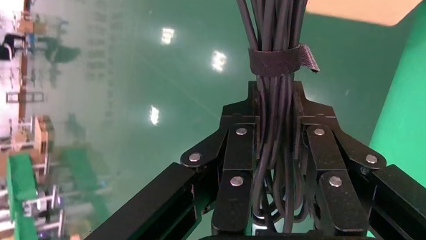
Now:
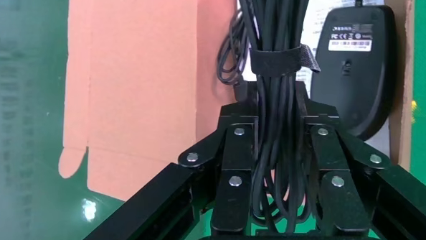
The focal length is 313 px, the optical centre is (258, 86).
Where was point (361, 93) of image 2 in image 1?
out of view
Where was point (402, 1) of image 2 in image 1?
out of view
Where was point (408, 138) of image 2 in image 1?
out of view
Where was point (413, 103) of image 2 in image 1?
out of view
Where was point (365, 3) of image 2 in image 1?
out of view
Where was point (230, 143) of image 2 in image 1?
on the gripper
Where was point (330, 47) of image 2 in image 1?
out of view
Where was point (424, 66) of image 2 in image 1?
out of view
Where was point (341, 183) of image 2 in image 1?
on the gripper
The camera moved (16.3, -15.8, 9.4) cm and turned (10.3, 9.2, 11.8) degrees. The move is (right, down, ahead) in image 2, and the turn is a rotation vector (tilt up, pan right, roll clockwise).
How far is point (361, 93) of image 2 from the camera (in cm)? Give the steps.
Match in image 1: out of view, so can't triangulate
Depth by eye ≈ 21.9 cm
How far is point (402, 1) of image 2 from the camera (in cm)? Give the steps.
Match in image 1: out of view, so can't triangulate
Depth by eye ≈ 21.5 cm
